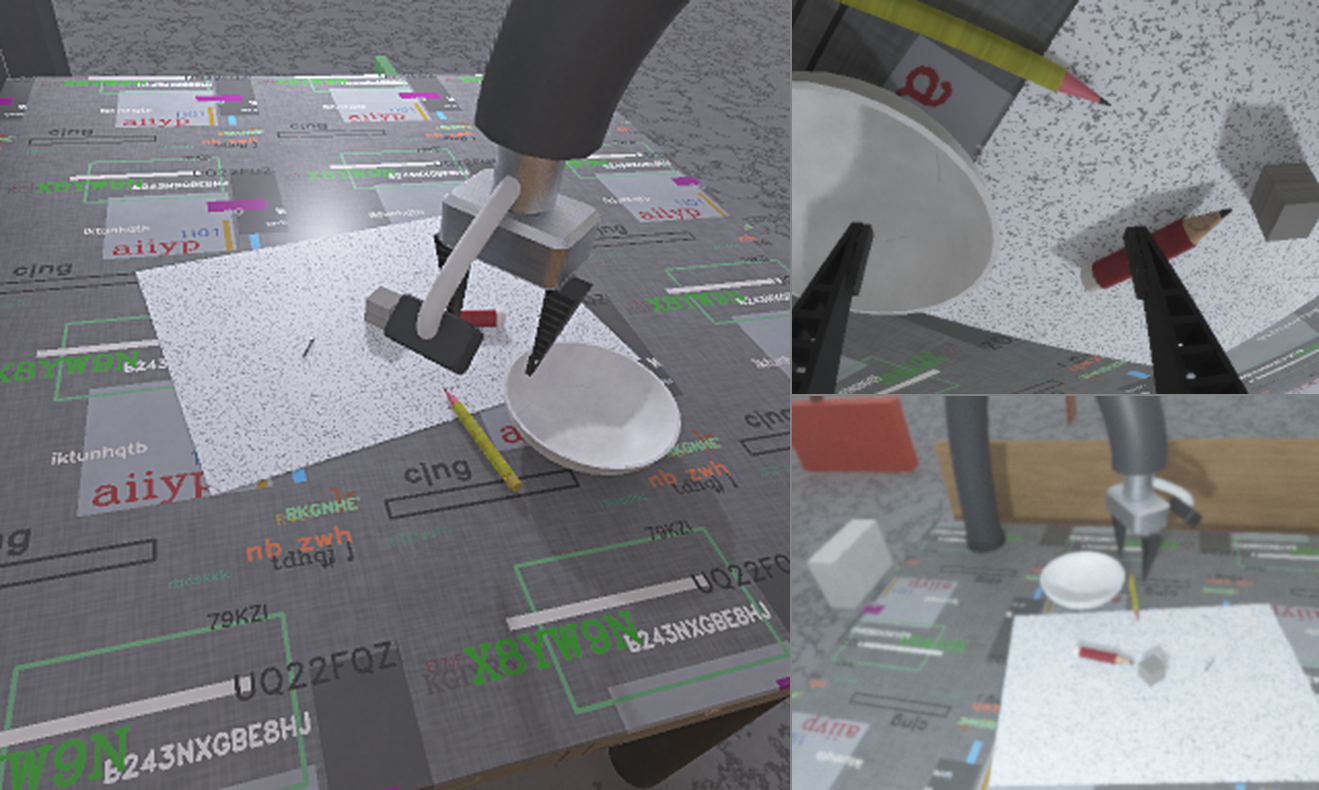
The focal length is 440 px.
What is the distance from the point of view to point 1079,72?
172 mm

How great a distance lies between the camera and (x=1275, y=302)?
13.10 inches

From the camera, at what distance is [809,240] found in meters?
0.22

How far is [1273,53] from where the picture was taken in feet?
0.55

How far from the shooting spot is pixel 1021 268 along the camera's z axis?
270 mm

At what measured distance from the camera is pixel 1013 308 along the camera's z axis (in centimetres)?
30.7

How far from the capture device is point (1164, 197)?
0.23 metres

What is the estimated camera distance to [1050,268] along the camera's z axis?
0.889ft

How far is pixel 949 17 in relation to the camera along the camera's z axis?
0.14 m
